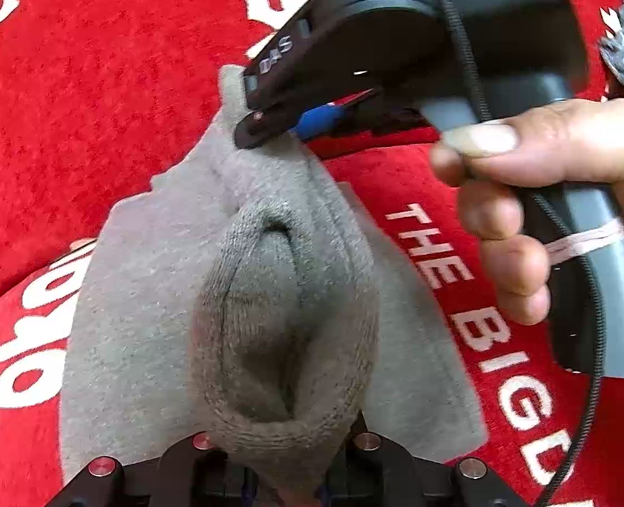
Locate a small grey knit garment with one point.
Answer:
[152, 297]

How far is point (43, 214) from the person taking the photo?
0.913 ft

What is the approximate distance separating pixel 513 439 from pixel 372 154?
12.70 inches

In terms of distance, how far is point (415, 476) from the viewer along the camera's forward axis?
62 millimetres

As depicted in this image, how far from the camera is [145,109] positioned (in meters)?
0.265

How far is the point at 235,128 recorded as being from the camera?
0.175 metres

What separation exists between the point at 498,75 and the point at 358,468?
0.371ft

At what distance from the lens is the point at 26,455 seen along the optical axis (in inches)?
5.92

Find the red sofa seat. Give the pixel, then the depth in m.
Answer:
(502, 340), 0.179 m

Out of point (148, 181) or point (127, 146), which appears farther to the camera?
point (148, 181)

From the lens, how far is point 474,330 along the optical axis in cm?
18.8

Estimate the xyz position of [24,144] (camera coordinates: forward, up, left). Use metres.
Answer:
(0.233, 0.117, 0.276)

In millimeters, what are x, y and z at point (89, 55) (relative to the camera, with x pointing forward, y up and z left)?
(224, 190, 196)

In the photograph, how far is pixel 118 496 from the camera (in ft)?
0.173

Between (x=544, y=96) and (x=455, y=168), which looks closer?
(x=544, y=96)

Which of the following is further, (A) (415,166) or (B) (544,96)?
(A) (415,166)

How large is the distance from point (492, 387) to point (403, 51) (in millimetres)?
168

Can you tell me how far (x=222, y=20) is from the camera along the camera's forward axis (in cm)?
24.9

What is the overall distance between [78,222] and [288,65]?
0.322 metres
